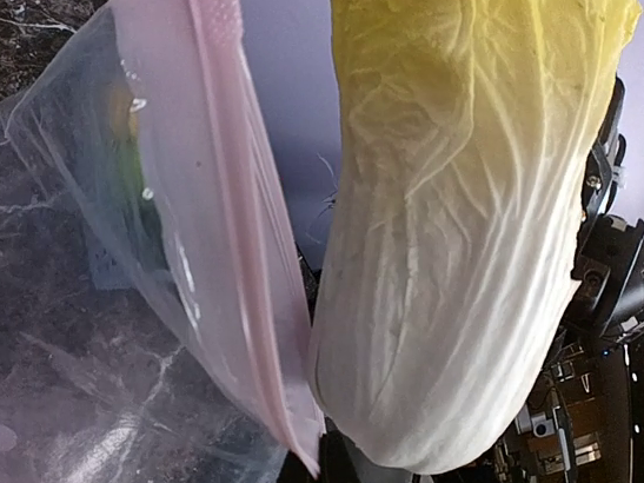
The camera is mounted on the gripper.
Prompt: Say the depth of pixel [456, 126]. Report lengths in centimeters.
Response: 7.6

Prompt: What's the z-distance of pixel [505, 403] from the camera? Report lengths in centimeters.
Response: 9.4

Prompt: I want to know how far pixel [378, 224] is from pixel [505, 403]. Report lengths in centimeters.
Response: 6.0

